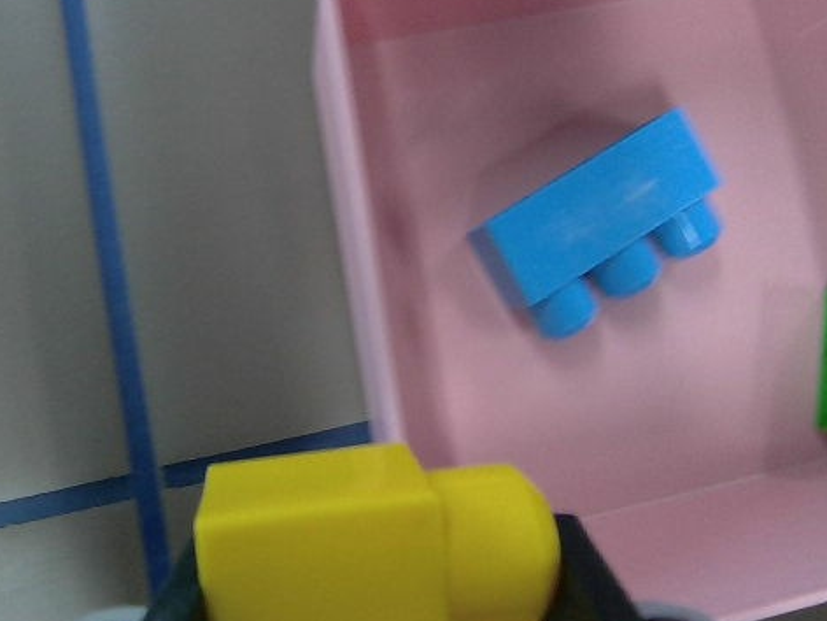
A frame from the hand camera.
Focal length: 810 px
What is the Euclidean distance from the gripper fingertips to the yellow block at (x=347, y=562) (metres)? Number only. 0.040
